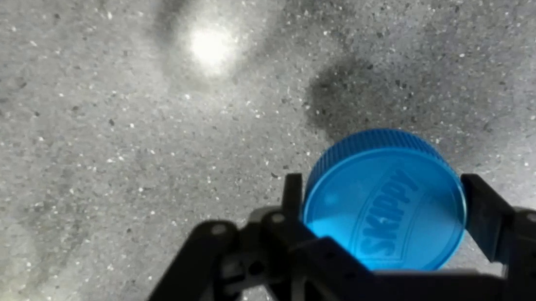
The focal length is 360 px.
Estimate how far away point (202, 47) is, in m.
0.195
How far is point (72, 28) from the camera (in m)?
0.191
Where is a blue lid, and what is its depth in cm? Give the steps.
Position in the image: (384, 209)
Edge pixels: (321, 157), (458, 244)
Size in pixels = sqrt((458 - 321)**2 + (244 - 157)**2) = 162 px
Real size ~ 7.0 cm
Distance from the camera = focal length * real size / size in pixels = 360 * 7.0 / 162 = 15.6 cm
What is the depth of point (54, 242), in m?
0.249
